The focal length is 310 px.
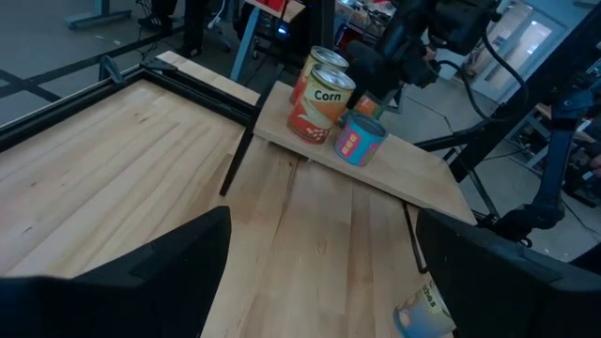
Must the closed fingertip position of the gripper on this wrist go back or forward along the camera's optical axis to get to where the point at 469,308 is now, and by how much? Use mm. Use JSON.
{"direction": "back", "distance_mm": 29}

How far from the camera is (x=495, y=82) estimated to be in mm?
4086

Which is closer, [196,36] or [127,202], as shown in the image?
[127,202]

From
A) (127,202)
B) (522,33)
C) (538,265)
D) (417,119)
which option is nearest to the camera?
(538,265)

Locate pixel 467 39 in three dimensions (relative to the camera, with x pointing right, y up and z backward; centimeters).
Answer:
(22.7, 18.2, -41.6)

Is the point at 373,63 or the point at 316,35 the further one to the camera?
the point at 316,35

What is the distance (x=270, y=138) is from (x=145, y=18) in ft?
10.049

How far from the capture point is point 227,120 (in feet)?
2.252

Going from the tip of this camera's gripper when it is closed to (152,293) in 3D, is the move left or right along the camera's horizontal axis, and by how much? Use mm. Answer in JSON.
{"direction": "left", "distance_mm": 40}

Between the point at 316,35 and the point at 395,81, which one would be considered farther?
the point at 316,35

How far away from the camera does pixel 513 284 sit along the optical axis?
66 millimetres

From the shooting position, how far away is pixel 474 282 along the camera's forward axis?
3.06 inches

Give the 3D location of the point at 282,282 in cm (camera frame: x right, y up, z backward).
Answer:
(-3.0, -16.0, -44.1)

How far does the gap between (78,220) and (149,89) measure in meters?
0.361

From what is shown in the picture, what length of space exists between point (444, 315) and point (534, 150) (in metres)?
5.161

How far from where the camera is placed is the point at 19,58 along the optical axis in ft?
5.902

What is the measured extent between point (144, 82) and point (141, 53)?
2159 millimetres

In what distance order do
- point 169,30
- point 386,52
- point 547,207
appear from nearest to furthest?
point 386,52 < point 547,207 < point 169,30

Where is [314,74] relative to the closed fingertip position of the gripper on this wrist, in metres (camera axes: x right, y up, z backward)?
(0.005, 0.151, -0.302)

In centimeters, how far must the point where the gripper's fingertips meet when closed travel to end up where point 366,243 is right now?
49.9

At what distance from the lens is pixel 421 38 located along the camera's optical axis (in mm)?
476

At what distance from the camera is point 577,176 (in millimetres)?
4554

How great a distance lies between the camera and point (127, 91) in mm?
614

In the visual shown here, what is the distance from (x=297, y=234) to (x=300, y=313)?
0.138m

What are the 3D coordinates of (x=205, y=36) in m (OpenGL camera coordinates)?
(-1.048, 1.460, -3.251)

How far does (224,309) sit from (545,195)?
2.432ft

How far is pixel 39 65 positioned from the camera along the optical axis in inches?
72.00
